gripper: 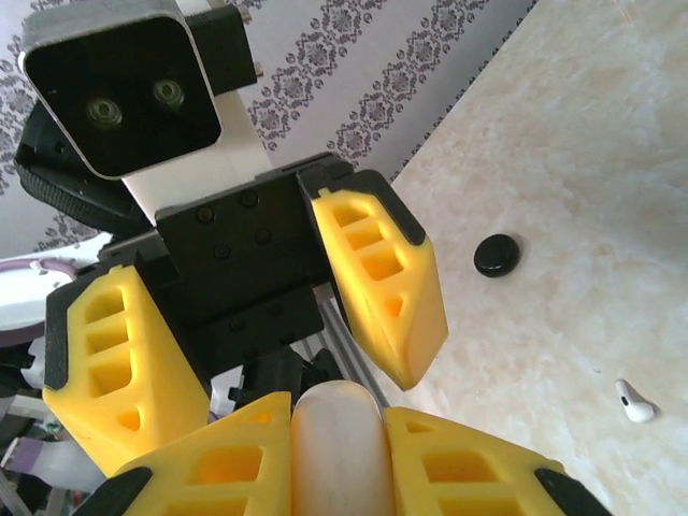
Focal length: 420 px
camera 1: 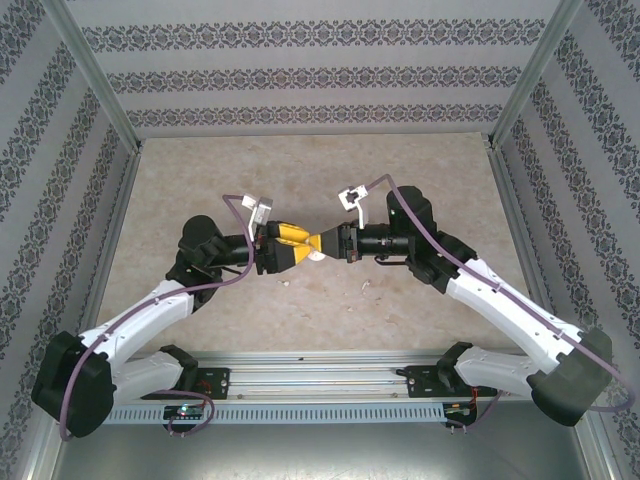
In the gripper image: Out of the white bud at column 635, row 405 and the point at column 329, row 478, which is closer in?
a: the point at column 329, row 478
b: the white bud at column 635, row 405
a
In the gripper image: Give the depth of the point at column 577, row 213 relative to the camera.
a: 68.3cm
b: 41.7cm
b
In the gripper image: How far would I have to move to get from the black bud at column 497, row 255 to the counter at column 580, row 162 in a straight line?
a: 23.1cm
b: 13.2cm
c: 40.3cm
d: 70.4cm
b
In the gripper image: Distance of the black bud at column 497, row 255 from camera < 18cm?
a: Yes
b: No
b
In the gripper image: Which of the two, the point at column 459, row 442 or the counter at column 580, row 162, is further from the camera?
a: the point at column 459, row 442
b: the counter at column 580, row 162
b
